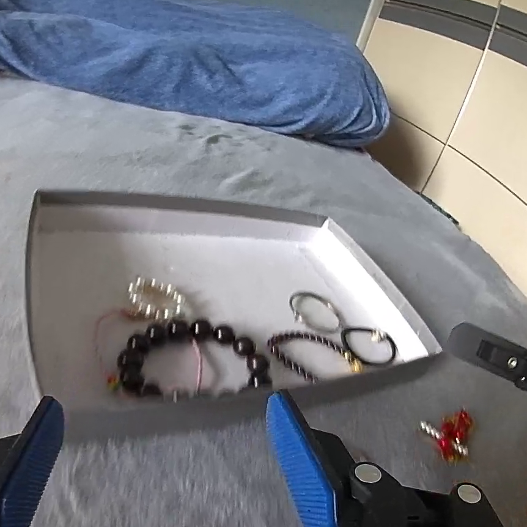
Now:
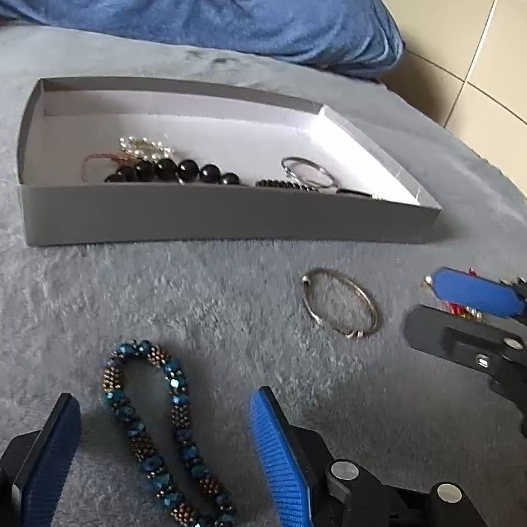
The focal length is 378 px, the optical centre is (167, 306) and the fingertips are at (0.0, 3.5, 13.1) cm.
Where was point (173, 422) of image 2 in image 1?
out of view
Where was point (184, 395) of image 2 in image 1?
out of view
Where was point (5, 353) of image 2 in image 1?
out of view
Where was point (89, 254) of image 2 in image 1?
[111, 453]
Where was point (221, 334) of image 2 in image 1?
out of view
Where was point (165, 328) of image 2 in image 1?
out of view
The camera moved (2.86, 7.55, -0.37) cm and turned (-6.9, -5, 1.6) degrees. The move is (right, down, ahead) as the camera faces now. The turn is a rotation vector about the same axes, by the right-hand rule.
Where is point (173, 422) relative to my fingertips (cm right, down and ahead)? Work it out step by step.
In image 1: out of view, so can't triangulate
Depth ≈ 12.9 cm
Right of the camera = (x - centre x) × depth / focal length = (173 - 167) × 12.9 / 378 = 0.2 cm
Down from the camera = (y - centre y) × depth / focal length = (422 - 306) × 12.9 / 378 = 4.0 cm
From the fingertips = (right, down, depth) - fingertips = (0.2, 4.0, 12.9) - (0.0, 3.5, 13.1) = (0.2, 0.5, -0.2) cm
Between the fingers? yes
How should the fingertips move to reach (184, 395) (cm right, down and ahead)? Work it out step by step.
In image 1: out of view, so can't triangulate
Depth ≈ 13.5 cm
Right of the camera = (x - centre x) × depth / focal length = (184 - 167) × 13.5 / 378 = 0.6 cm
Down from the camera = (y - centre y) × depth / focal length = (395 - 306) × 13.5 / 378 = 3.2 cm
From the fingertips = (right, down, depth) - fingertips = (0.6, 3.2, 13.5) - (0.0, 3.5, 13.1) = (0.6, -0.3, 0.4) cm
Between the fingers? yes
